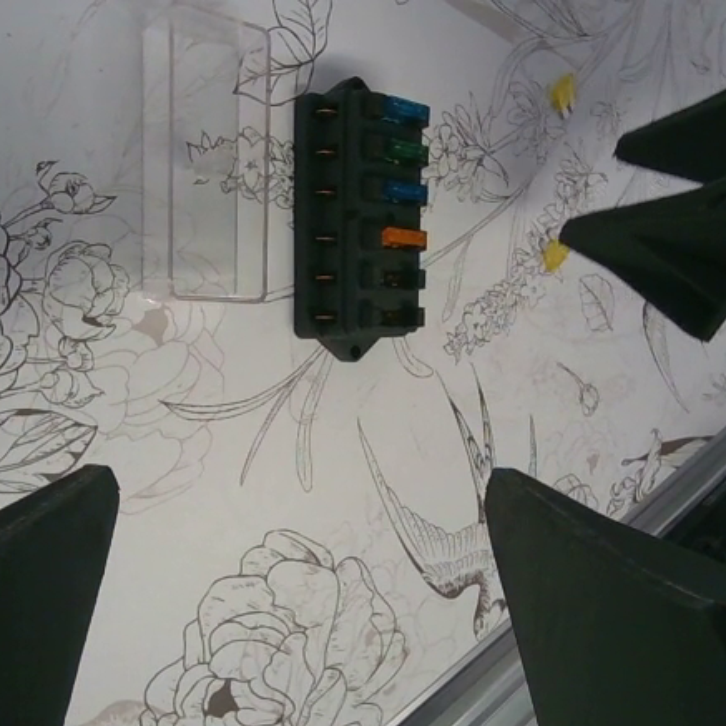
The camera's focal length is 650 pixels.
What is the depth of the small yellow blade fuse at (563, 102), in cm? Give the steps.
Physical size ≈ 2.3 cm
Endpoints: (563, 75), (563, 118)
Size in the image = 118 - 75 = 43 px
Distance from the camera = focal length * physical size / size in the image = 650 * 2.3 / 43 = 34.8 cm
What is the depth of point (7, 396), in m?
0.203
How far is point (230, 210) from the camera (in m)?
0.241
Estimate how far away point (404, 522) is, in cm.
31.6
